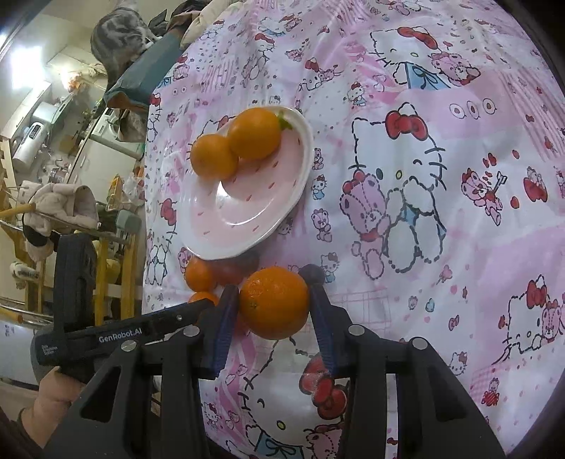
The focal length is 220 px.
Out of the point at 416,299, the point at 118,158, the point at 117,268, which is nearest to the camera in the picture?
the point at 416,299

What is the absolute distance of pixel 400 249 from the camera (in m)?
0.13

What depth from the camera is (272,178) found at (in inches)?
9.09

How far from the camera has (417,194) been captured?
12.8 centimetres

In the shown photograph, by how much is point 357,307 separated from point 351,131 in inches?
5.95

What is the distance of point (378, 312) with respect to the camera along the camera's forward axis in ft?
0.43

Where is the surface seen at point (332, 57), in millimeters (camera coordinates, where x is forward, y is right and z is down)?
(213, 79, -239)

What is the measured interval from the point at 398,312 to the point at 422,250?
0.147ft

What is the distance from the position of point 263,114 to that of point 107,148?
271.1 cm

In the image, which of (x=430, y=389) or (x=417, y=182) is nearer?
(x=430, y=389)

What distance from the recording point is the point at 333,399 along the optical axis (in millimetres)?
108

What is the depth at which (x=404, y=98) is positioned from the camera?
14.0 cm

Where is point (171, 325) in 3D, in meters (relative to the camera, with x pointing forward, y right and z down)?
(0.142, -0.078, 0.068)

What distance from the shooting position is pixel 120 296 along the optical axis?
1282mm

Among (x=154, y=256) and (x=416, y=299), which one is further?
(x=154, y=256)

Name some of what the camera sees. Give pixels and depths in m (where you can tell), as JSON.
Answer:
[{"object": "cat", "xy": [120, 39]}, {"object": "plate", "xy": [247, 212], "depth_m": 0.237}, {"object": "mandarin", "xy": [275, 307], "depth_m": 0.111}]

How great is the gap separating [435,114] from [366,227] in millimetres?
120

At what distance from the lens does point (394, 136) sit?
0.15m
